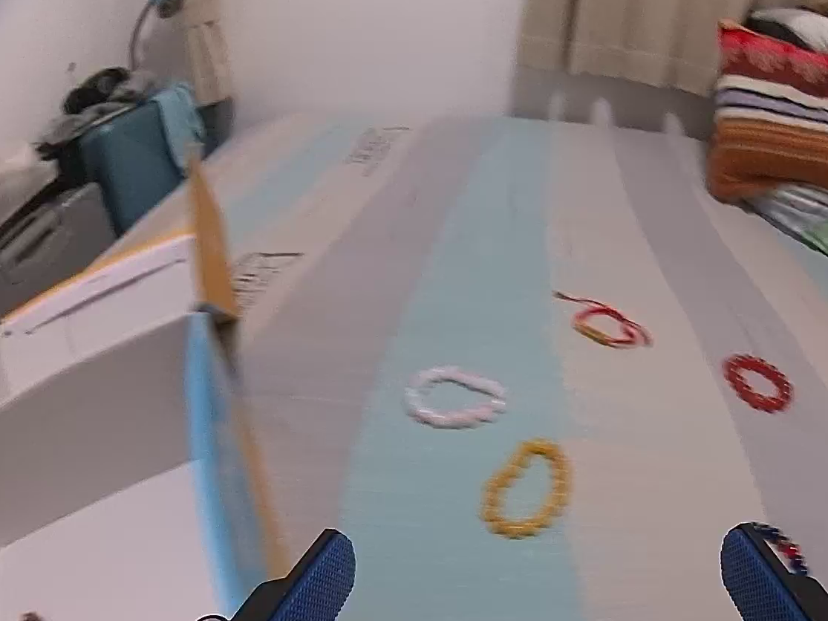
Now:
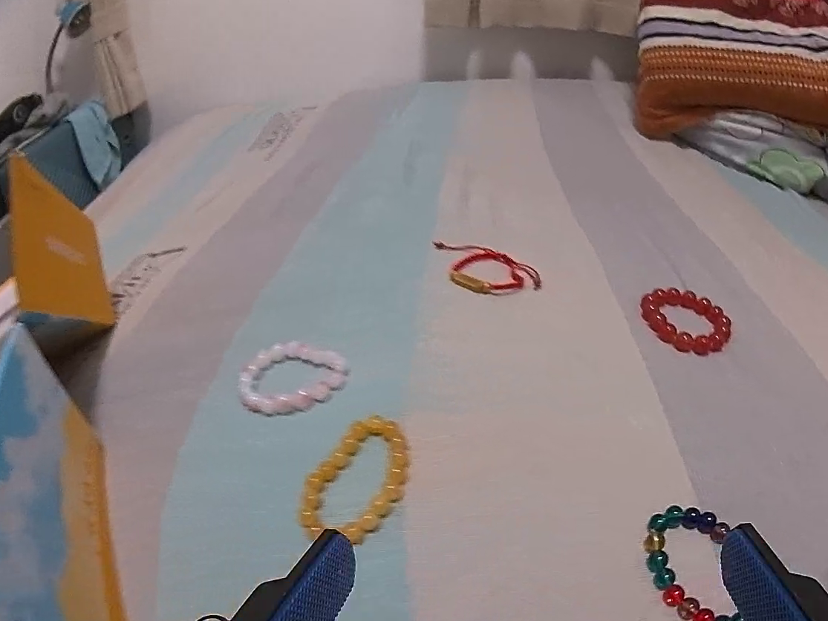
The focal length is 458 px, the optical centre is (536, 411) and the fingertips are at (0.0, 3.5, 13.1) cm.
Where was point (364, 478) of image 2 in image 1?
[534, 486]
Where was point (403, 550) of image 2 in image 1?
[573, 545]
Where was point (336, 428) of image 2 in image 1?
[505, 444]
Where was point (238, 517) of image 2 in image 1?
[423, 510]
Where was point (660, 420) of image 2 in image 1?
[742, 460]
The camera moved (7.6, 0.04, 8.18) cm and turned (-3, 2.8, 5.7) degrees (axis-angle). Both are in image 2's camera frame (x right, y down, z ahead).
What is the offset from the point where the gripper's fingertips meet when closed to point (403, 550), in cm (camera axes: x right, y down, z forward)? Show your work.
Match in image 1: (573, 545)
Lens distortion: small
Without the rotation = (573, 545) rotated by (3, -2.8, -5.7) degrees = (562, 516)
Shift in x = 562 - 403 = 159 px
Pixels from centre = 562 - 536 = 26 px
Depth = (focal length * move right - pixels from centre * move ahead) / shift = (458 * 7.6 - 26 * 8.18) / 159 = (3480.8 - 212.68) / 159 = 3268.12 / 159 = 20.6 cm
Right of the camera ~ -6.4 cm
Down from the camera ~ 6.7 cm
From the fingertips = (right, down, depth) - fingertips = (-6.4, 6.7, 20.6) - (0.0, 3.5, 13.1) = (-6.4, 3.2, 7.5) cm
Would closing now pinch that exact spot? no
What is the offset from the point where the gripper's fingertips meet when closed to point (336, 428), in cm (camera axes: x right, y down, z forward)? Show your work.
Match in image 1: (505, 444)
Lens distortion: too large to triangulate
Depth by eye ~ 24.2 cm
Right of the camera ~ -11.3 cm
Down from the camera ~ 1.0 cm
From the fingertips = (right, down, depth) - fingertips = (-11.3, 1.0, 24.2) - (0.0, 3.5, 13.1) = (-11.3, -2.5, 11.1) cm
Would closing now pinch that exact spot? no
